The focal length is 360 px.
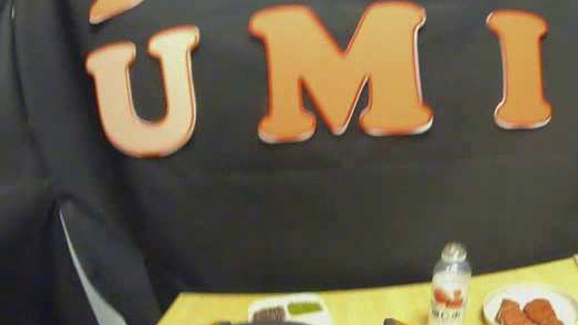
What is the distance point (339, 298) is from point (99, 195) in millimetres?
696

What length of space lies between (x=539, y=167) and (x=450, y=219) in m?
0.259

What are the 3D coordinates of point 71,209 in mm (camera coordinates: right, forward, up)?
(-616, 868, -141)

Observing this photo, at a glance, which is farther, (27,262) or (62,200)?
(62,200)

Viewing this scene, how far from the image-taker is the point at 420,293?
69.6 centimetres

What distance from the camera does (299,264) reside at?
2.605 ft

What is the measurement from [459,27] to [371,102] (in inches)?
10.51

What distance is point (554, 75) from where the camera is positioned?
24.38 inches

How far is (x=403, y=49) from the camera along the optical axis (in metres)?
0.651

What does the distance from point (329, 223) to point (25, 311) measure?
32.63 inches

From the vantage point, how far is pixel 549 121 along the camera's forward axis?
0.644m

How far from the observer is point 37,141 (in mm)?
809

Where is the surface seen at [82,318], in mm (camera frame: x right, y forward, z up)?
(-651, 875, -538)

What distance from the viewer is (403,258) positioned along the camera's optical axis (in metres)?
0.753

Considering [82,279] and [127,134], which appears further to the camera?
[82,279]

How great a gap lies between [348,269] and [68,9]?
1.043m

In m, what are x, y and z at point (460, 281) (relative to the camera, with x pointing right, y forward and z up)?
(0.267, 0.481, -0.207)

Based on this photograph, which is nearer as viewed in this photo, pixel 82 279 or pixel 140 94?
pixel 140 94

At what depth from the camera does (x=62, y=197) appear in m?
0.855

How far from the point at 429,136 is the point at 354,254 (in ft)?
1.106

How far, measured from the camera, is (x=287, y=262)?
31.38 inches
